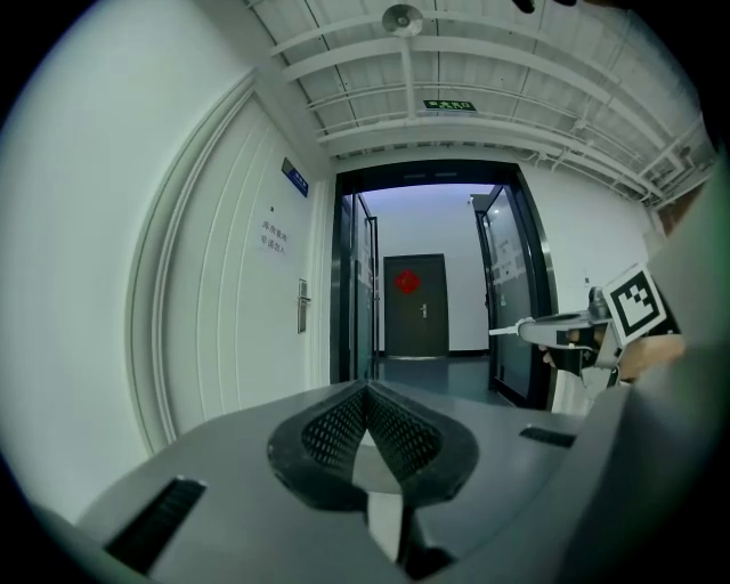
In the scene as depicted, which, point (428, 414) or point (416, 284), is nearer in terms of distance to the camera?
point (428, 414)

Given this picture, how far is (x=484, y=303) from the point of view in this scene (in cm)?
313.9

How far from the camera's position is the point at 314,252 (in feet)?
3.716

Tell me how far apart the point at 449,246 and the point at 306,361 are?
364.2 cm

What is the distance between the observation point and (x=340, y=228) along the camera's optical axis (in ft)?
4.639

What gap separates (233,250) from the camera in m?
0.558

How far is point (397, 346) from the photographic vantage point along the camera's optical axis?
342.5 centimetres

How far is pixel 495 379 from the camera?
1506 mm

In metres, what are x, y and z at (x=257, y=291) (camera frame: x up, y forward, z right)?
(0.007, 0.684, -0.462)

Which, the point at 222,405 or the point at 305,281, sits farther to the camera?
the point at 305,281

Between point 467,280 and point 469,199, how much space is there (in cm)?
209.5

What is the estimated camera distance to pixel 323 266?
48.02 inches

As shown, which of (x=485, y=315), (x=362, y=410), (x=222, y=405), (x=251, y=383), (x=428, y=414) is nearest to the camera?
(x=428, y=414)

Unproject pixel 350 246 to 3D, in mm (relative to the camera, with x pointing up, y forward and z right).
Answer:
(399, 1454, -106)

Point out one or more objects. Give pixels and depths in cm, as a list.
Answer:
- red ornament (407,281): 357.1 cm

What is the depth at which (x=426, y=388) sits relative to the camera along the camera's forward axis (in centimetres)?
192.5

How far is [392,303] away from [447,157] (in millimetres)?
2750

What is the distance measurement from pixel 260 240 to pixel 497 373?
2395mm
